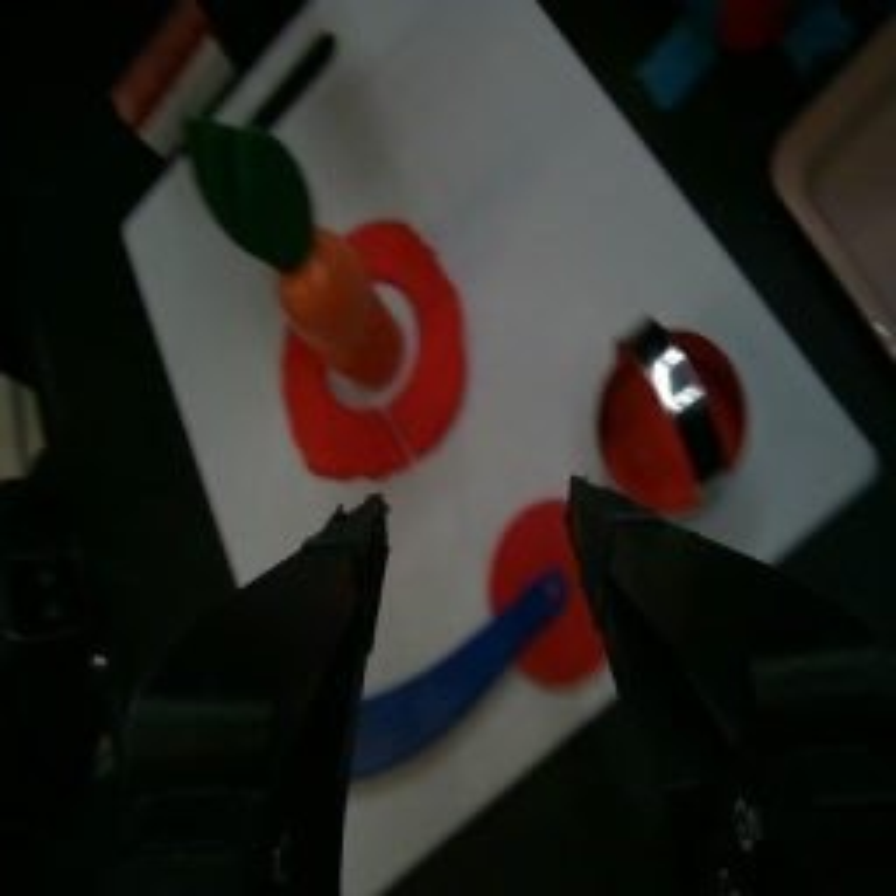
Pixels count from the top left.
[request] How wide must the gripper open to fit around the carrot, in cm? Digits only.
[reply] 3.7
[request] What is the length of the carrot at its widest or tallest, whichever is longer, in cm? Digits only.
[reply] 7.4
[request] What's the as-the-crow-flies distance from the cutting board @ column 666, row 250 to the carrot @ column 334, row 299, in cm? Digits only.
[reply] 15.6
